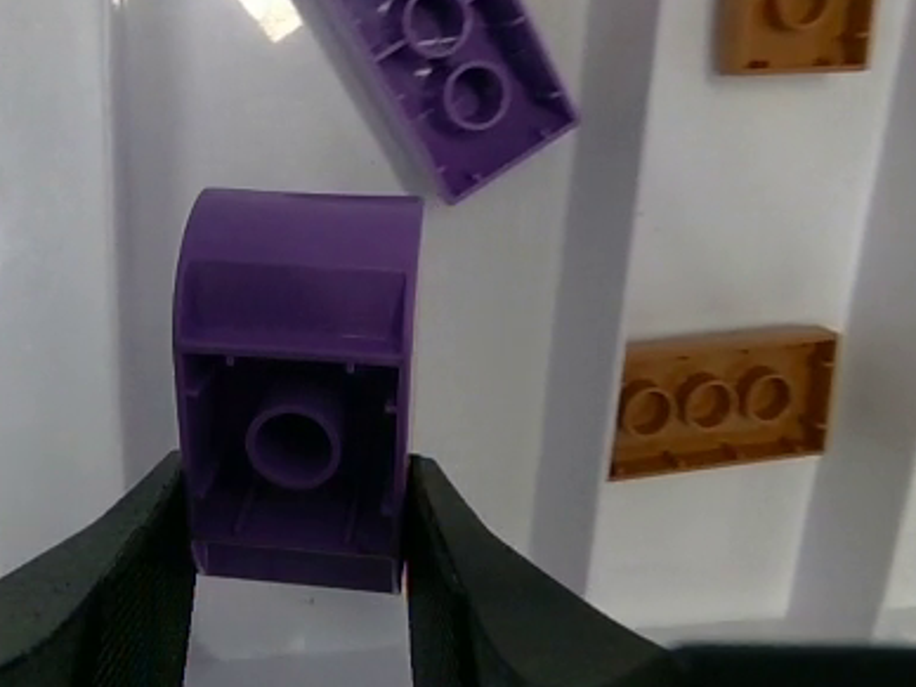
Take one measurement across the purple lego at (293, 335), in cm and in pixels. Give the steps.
Real size ~ 5.4 cm
Opposite edges: (279, 580), (302, 196)
Size in the image = sqrt((302 - 279)**2 + (580 - 196)**2) = 385 px
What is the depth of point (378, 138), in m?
0.200
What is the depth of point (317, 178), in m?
0.201
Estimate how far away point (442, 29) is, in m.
0.178
